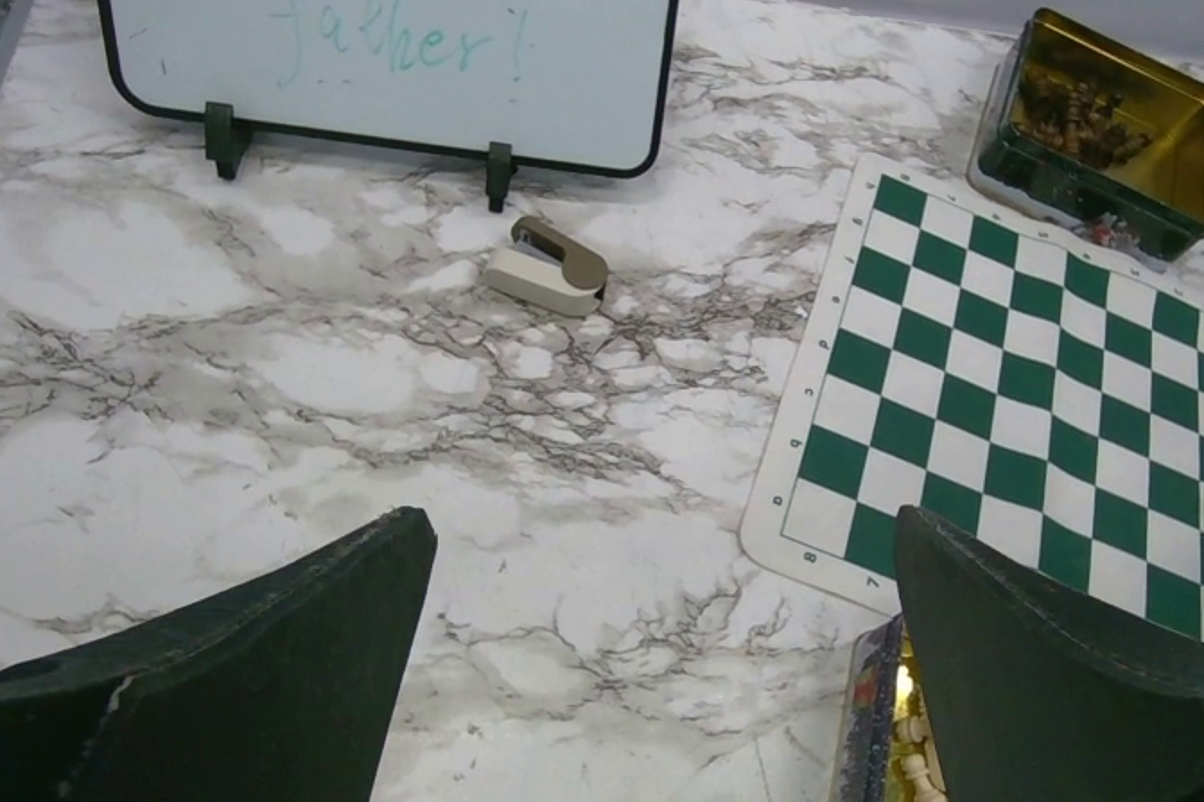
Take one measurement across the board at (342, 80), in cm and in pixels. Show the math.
Real span ~ 30.0 cm
Opposite edges: (113, 80), (666, 80)
Span in the image = 666 - 113 = 553 px
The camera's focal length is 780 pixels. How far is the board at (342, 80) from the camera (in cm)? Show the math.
Depth = focal length * real span / span in the image = 780 * 30.0 / 553 = 42.3 cm
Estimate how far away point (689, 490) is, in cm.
41.9
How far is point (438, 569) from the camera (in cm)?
37.2
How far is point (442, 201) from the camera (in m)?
0.467
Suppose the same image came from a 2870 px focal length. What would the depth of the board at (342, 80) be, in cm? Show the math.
Depth = focal length * real span / span in the image = 2870 * 30.0 / 553 = 155.7 cm
